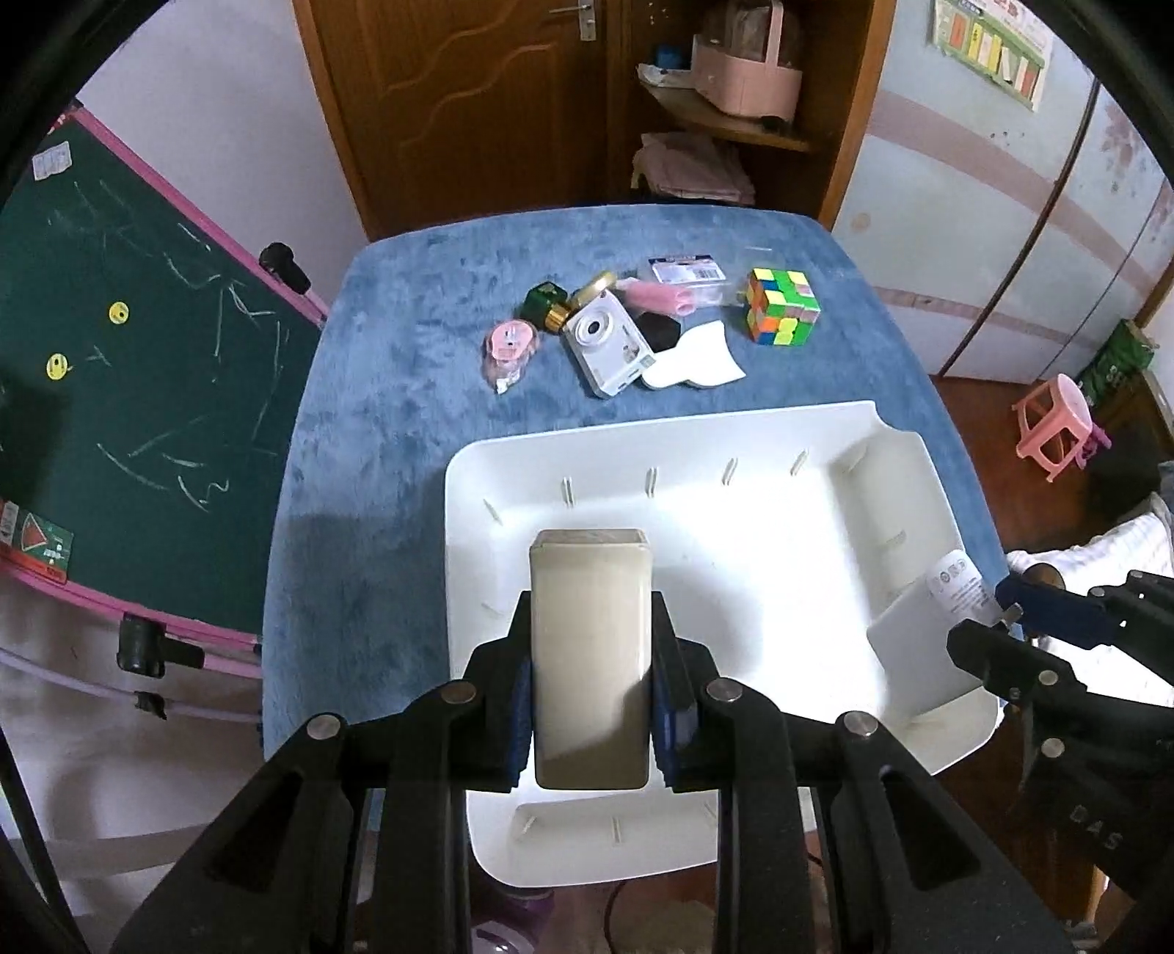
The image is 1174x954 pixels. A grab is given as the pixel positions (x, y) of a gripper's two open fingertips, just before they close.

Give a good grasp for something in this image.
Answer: [[739, 286], [814, 337]]

